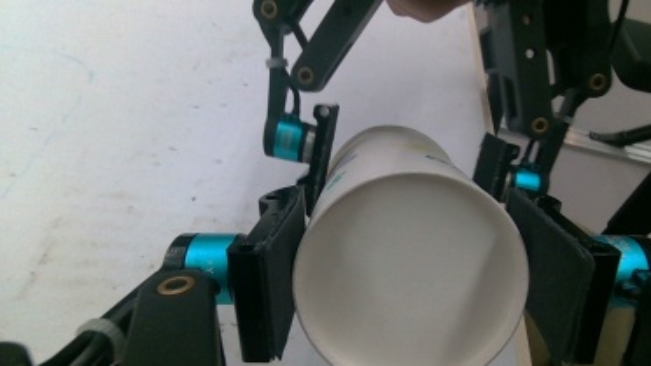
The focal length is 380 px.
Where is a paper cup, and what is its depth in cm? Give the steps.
Pixel: (410, 267)
Endpoints: (321, 352), (479, 189)
Size in the image = √((479 − 321)² + (352 − 189)²) = 227 px
Actual size ≈ 5.1 cm
Distance from the camera = focal length × actual size / size in the image = 380 × 5.1 / 227 = 8.5 cm
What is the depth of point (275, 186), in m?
0.249
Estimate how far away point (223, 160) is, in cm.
25.5
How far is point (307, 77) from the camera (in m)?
0.124
